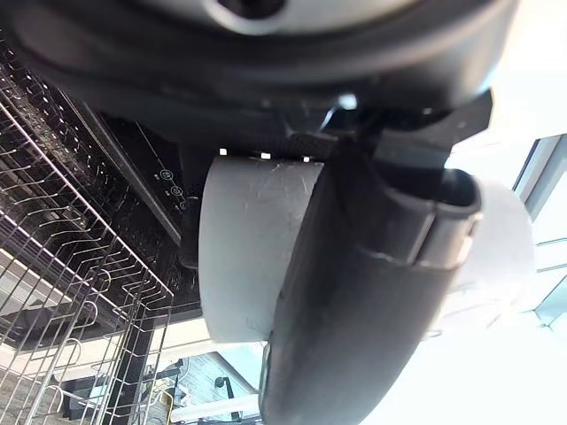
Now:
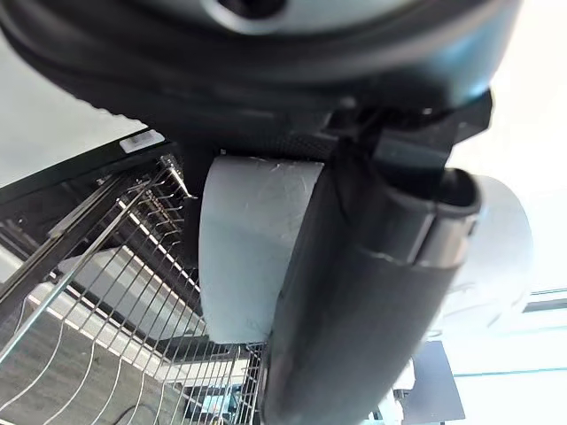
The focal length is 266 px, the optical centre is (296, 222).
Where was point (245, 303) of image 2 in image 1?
moved
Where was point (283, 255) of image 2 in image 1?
moved
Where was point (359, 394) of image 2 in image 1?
on the gripper
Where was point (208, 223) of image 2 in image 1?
moved
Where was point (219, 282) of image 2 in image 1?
moved
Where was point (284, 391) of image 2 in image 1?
on the gripper
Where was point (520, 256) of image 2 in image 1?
moved
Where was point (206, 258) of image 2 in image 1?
moved
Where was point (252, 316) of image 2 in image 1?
moved
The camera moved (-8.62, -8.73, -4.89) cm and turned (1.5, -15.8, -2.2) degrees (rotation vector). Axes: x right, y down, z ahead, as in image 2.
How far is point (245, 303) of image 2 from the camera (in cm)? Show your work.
Match in image 1: it moved, so can't triangulate
Depth by eye ≈ 8.6 cm
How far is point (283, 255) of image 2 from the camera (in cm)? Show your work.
Match in image 1: it moved, so can't triangulate
Depth by eye ≈ 8.1 cm
